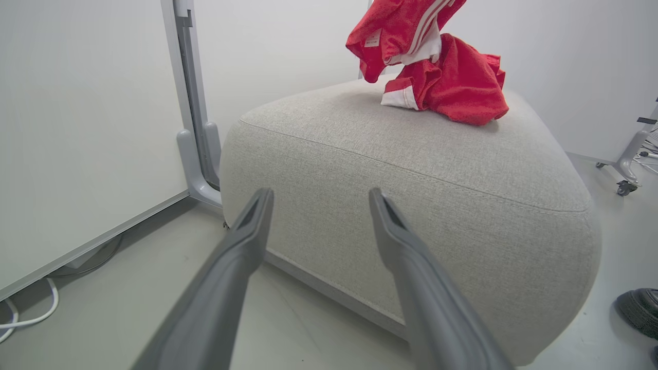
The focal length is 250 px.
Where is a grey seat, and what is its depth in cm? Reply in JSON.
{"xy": [412, 169], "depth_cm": 29.4}
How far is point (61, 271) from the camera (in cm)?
50.4
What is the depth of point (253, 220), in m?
0.083
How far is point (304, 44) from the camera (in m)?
0.939
